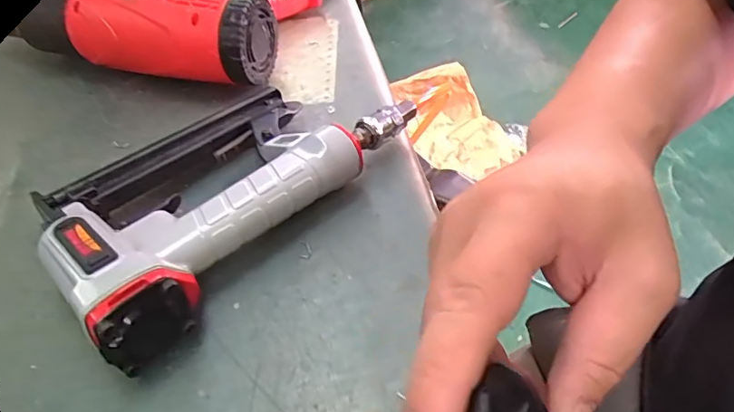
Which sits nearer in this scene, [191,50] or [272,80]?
[191,50]

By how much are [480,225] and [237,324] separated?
161 millimetres

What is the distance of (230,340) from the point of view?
27.8 cm

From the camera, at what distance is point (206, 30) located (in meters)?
0.390

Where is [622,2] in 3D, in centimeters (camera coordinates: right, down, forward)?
(15.8, -12.6, 32.9)

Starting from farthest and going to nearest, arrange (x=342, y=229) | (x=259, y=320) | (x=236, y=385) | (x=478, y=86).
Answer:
(x=478, y=86), (x=342, y=229), (x=259, y=320), (x=236, y=385)

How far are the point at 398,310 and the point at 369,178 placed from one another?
111mm

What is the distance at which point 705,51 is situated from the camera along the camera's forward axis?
11.13 inches

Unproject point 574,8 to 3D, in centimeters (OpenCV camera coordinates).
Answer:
(85.2, -80.9, 217.6)

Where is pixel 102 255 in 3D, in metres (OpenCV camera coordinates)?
(-0.128, 0.024, 0.255)

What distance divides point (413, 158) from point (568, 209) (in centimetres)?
20.1

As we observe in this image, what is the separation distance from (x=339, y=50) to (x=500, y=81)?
151.0 centimetres

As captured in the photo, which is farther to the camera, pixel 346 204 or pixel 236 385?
pixel 346 204

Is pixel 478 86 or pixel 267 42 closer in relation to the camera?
pixel 267 42

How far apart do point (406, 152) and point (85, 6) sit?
270 millimetres

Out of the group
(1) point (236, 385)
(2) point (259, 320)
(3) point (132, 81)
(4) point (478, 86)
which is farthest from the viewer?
(4) point (478, 86)

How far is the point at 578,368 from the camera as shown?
7.38 inches

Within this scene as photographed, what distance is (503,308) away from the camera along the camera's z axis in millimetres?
158

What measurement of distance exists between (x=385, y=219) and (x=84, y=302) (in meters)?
0.176

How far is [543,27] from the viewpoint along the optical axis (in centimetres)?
206.5

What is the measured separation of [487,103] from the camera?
5.924 feet

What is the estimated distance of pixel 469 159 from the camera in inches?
58.31

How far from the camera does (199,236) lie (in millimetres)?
282
